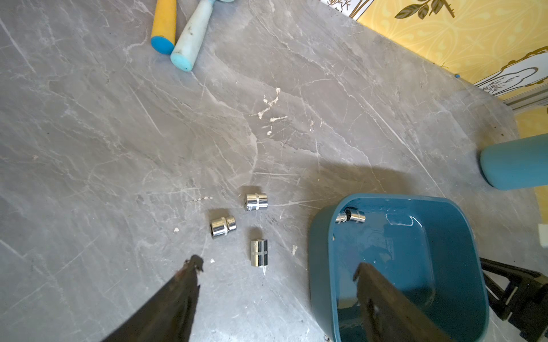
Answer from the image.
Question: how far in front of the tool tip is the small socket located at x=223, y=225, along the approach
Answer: About 9.1 cm along the axis.

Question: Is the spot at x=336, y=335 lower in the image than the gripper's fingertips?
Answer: Yes.

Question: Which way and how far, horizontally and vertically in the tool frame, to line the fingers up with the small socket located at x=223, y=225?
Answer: To line the gripper up with the small socket located at x=223, y=225 in its own frame, it should move 5.4 cm to the left and 5.5 cm down.

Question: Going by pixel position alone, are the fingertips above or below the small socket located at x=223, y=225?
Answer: The fingertips appear below the small socket located at x=223, y=225 in the shot.

